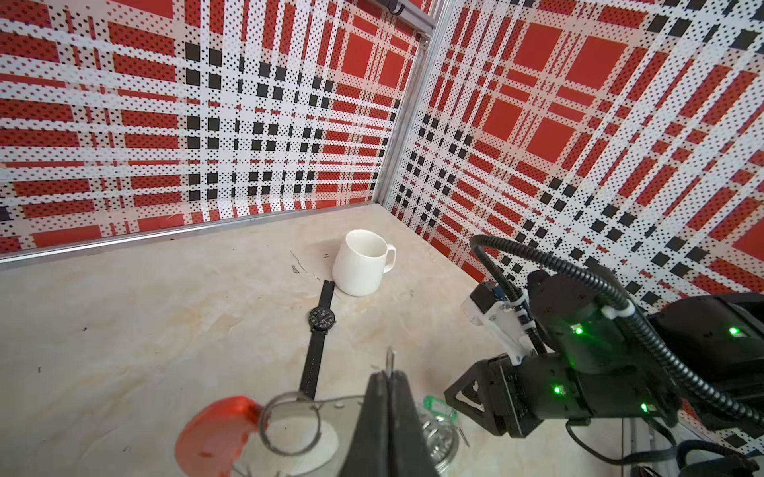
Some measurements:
The white mug seen at (362, 265) less wide than 170 millimeters?
A. No
B. Yes

B. Yes

Distance of the white mug seen at (362, 265) from the lens?
A. 457 millimeters
B. 246 millimeters

A. 457 millimeters

i need the depth for the black wristwatch seen at (322, 315)
A. 428 millimeters
B. 782 millimeters

A. 428 millimeters

